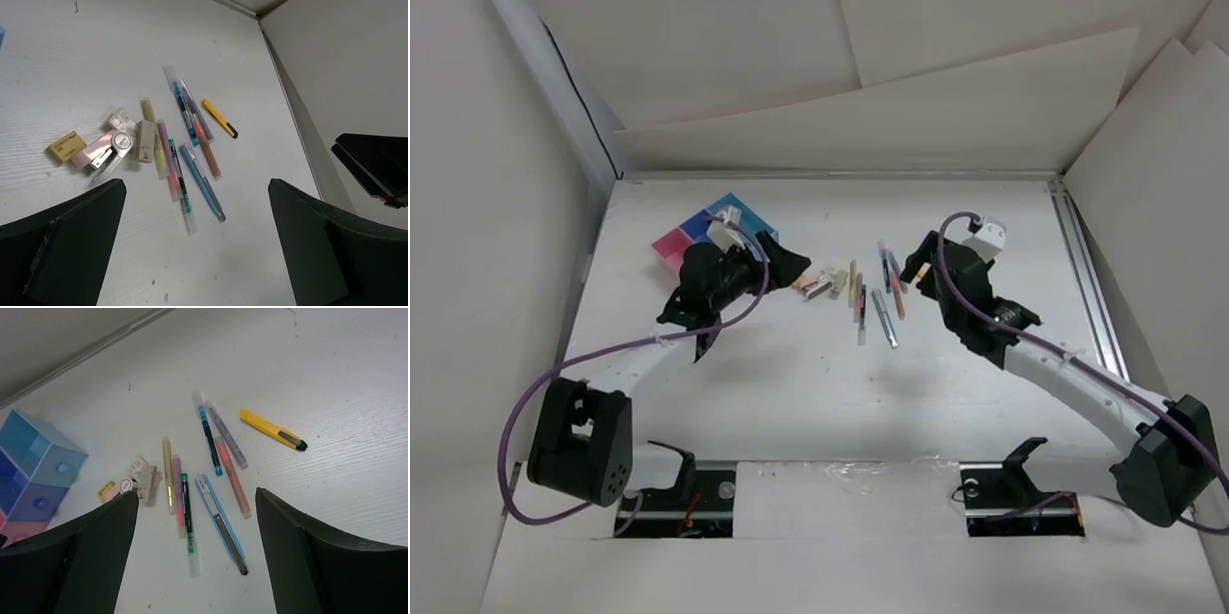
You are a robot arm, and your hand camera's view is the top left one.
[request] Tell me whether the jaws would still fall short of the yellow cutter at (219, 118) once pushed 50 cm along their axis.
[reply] no
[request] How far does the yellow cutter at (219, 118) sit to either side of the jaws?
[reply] right by 3.2 cm
